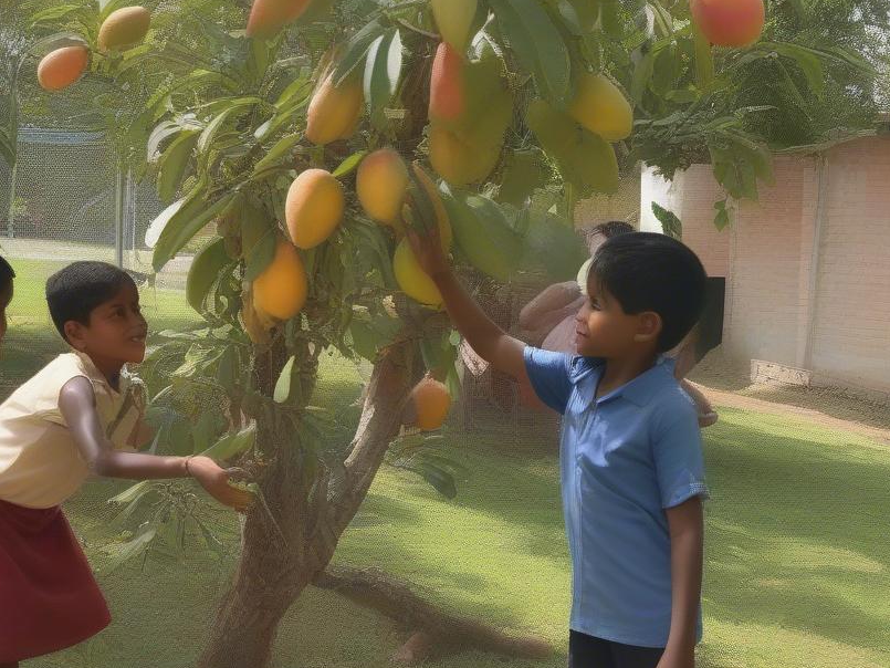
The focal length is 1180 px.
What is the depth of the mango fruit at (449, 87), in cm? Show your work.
Edge pixels: (443, 42), (441, 123)
Real size ~ 9.7 cm
Apparent size = sqrt((443 - 441)**2 + (123 - 42)**2) = 81 px
Depth = focal length * real size / apparent size = 1180 * 9.7 / 81 = 141.3 cm
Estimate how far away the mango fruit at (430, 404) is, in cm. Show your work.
Edge pixels: (430, 376), (430, 432)
Real size ~ 11.3 cm
Apparent size = 432 - 376 = 56 px
Depth = focal length * real size / apparent size = 1180 * 11.3 / 56 = 238.1 cm
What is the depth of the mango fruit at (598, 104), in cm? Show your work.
Edge pixels: (575, 93), (633, 126)
Real size ~ 8.1 cm
Apparent size = sqrt((633 - 575)**2 + (126 - 93)**2) = 67 px
Depth = focal length * real size / apparent size = 1180 * 8.1 / 67 = 142.7 cm
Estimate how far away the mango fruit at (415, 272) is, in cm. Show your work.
Edge pixels: (399, 242), (439, 309)
Real size ~ 10.8 cm
Apparent size = sqrt((439 - 399)**2 + (309 - 242)**2) = 78 px
Depth = focal length * real size / apparent size = 1180 * 10.8 / 78 = 163.4 cm
